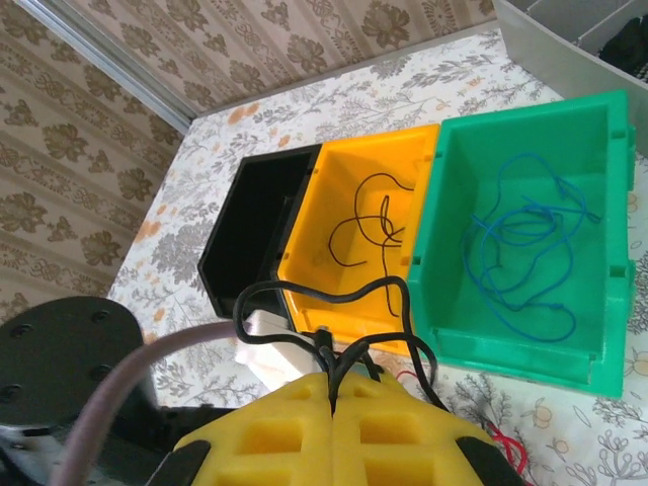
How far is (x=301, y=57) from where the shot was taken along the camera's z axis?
2.037ft

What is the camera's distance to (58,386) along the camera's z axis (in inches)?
5.30

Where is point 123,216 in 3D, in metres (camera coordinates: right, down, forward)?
(-0.396, -0.051, 0.763)

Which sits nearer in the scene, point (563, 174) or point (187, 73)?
point (563, 174)

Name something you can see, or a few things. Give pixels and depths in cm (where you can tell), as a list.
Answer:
- green bin (527,356): 24.4 cm
- black cable (305,294)
- blue cable (516,244)

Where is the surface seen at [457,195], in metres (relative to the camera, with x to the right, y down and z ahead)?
(0.104, -0.037, 0.314)

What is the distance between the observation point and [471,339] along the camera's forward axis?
0.857 ft

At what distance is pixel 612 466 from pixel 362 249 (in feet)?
0.813

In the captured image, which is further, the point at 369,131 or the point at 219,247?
the point at 369,131

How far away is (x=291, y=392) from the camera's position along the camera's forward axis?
8.0 cm

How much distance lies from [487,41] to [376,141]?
0.687 feet

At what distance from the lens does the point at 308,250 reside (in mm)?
360

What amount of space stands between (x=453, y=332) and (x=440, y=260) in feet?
0.172

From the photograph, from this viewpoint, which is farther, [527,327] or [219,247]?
[219,247]

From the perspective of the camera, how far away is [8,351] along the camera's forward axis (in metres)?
0.141

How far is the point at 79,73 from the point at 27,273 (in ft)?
1.185

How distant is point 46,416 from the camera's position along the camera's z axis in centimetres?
12.6

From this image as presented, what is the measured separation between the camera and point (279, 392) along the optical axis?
80 millimetres
